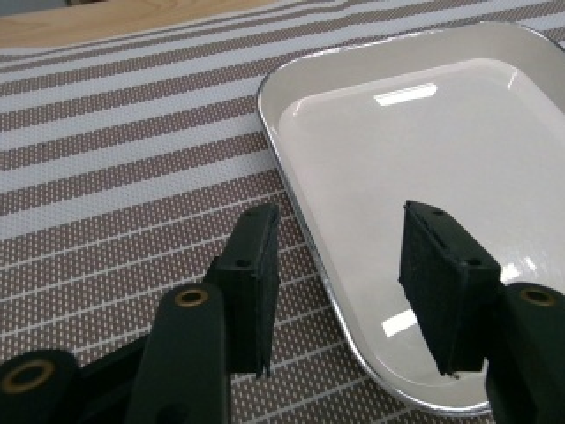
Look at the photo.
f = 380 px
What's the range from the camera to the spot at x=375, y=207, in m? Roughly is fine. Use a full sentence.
The z-distance from the camera to the spot at x=375, y=207 is 0.15 m.
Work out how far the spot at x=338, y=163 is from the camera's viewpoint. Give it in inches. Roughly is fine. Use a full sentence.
The distance from the camera to the spot at x=338, y=163 is 6 in.
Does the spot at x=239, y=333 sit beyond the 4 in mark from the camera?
no
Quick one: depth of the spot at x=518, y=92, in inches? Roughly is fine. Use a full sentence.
The spot at x=518, y=92 appears at a camera distance of 7 in.
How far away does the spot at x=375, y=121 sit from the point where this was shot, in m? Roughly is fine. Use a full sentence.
Looking through the camera, the spot at x=375, y=121 is about 0.18 m away.
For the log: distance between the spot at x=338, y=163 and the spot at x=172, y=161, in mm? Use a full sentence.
The distance separating the spot at x=338, y=163 and the spot at x=172, y=161 is roughly 71 mm.
